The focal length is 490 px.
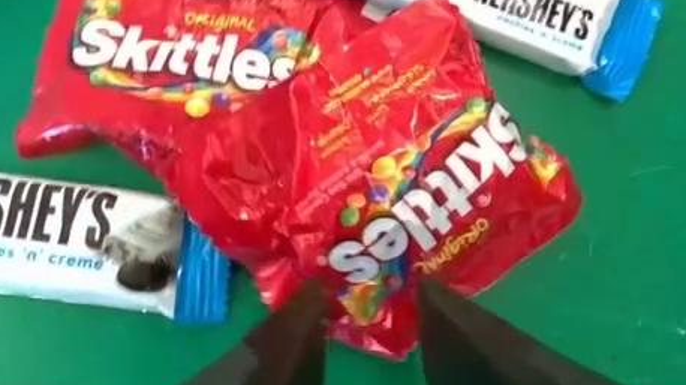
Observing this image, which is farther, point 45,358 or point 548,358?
point 45,358

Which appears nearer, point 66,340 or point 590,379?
point 590,379

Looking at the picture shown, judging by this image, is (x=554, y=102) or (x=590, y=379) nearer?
(x=590, y=379)

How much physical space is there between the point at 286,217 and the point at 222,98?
0.036 m

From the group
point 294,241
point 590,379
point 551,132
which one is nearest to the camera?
point 590,379

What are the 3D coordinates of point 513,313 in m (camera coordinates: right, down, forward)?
(0.043, 0.031, 0.123)

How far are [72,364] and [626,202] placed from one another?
0.491 ft

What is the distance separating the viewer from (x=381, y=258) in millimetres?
108

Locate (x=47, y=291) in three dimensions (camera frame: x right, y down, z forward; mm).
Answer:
(-72, 24, 115)

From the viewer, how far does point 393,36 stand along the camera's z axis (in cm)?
11.7

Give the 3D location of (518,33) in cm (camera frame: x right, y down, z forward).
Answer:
(4.6, -4.1, 12.9)

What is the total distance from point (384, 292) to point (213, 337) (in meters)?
0.045

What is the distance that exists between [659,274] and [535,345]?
0.249 feet

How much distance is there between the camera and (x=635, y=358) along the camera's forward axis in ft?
0.399

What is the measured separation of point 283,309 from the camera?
86 mm

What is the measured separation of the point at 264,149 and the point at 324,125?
0.015 meters

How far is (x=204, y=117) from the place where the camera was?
0.118 metres

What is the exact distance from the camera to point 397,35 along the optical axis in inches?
4.60

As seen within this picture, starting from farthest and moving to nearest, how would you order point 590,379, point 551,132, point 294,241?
1. point 551,132
2. point 294,241
3. point 590,379

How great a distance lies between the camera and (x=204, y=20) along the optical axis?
129 mm

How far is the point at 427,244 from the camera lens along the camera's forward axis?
108mm

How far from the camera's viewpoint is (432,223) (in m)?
0.107
